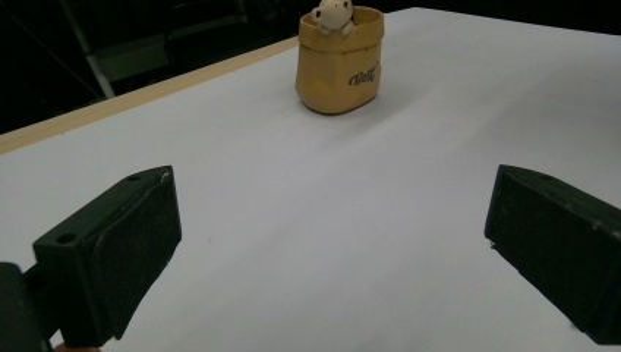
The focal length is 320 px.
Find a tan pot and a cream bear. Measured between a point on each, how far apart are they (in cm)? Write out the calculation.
Tan pot: at (339, 69), depth ≈ 27.5 cm
Cream bear: at (333, 15), depth ≈ 24.2 cm
Offset in the image plane ≈ 3.2 cm
Depth offset = 27.5 - 24.2 = 3.3 cm
Total distance = √(offset in the image plane² + depth offset²) = √(3.2² + 3.3²) = 4.6 cm
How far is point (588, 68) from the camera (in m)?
0.35
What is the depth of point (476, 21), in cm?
50.4
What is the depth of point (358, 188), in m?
0.23
